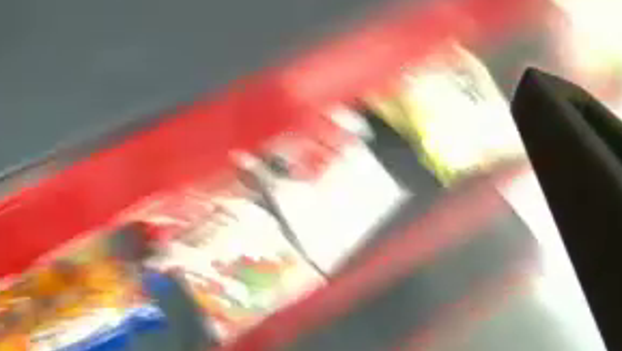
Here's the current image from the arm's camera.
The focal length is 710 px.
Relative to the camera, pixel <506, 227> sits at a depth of 50 inches.
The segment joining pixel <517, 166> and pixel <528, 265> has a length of 18 inches.
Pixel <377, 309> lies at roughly 45 inches from the camera.
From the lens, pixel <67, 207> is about 11 inches away.
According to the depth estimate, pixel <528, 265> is 49 inches from the camera.
